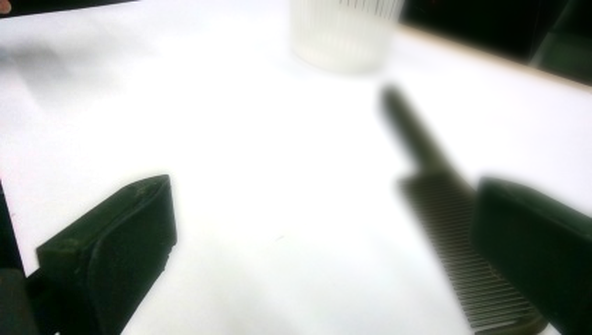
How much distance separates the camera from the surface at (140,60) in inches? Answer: Approx. 14.1in.
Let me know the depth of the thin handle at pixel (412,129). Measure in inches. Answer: Approx. 9.8in.
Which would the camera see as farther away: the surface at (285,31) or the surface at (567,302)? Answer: The surface at (285,31).
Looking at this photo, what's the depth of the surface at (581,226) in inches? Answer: Approx. 2.5in.
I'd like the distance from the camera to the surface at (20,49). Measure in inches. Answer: Approx. 14.3in.
